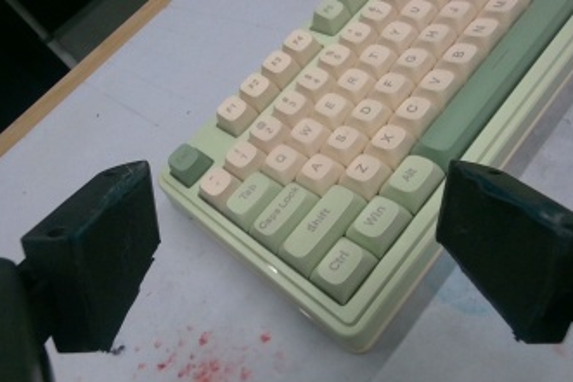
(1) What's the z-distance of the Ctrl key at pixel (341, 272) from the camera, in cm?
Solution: The z-distance from the camera to the Ctrl key at pixel (341, 272) is 14.3 centimetres.
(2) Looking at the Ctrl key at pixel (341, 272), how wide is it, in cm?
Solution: The span of the Ctrl key at pixel (341, 272) from edge to edge is 1.7 centimetres.
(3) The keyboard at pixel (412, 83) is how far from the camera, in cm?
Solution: From where the picture was taken, the keyboard at pixel (412, 83) is about 18.1 centimetres away.
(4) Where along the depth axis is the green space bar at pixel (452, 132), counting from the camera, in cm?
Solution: Relative to the camera, the green space bar at pixel (452, 132) sits at a depth of 15.8 centimetres.
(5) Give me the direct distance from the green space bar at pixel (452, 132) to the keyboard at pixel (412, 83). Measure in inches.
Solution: A string stretched from the green space bar at pixel (452, 132) to the keyboard at pixel (412, 83) would measure 1.5 inches.
